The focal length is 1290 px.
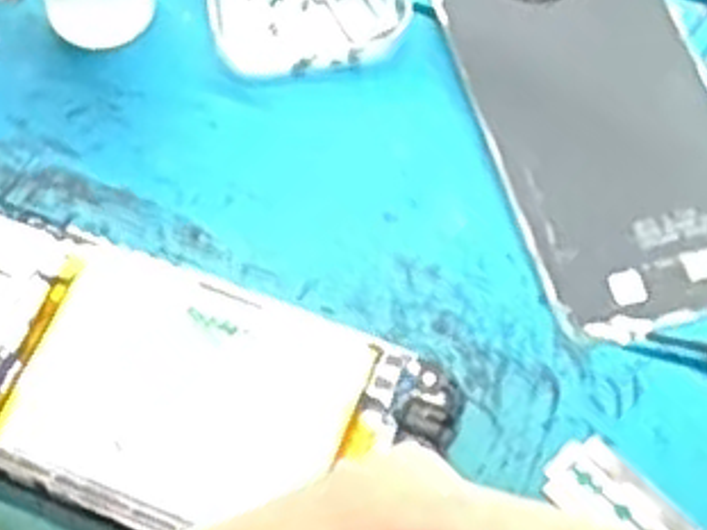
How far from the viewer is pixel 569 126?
0.400 m

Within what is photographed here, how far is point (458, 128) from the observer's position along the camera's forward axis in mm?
398

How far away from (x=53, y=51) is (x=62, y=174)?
47 mm

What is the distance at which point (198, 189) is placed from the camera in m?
0.383

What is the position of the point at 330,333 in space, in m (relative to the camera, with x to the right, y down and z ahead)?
(-0.006, 0.019, 0.359)

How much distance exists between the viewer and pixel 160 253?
0.372 metres

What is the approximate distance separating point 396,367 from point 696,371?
84 mm

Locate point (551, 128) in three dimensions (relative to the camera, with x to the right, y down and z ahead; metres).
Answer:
(0.060, -0.042, 0.399)

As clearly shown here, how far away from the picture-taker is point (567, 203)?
388 mm

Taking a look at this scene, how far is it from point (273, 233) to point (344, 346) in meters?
0.044

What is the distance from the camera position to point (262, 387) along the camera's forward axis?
1.143 feet

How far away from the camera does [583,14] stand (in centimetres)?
41.8

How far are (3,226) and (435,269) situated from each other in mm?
126

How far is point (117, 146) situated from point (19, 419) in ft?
0.310

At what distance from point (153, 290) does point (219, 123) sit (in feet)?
0.204

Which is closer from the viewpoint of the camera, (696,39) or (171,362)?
(171,362)

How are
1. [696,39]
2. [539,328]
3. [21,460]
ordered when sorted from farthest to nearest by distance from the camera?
[696,39] > [539,328] > [21,460]

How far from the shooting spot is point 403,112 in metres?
0.400

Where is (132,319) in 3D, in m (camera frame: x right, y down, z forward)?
(-0.061, 0.015, 0.354)

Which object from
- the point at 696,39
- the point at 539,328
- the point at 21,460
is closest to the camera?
the point at 21,460

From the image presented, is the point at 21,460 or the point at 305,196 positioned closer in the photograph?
the point at 21,460

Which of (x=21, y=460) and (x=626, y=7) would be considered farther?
(x=626, y=7)

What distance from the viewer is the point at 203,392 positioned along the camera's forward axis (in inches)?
13.69
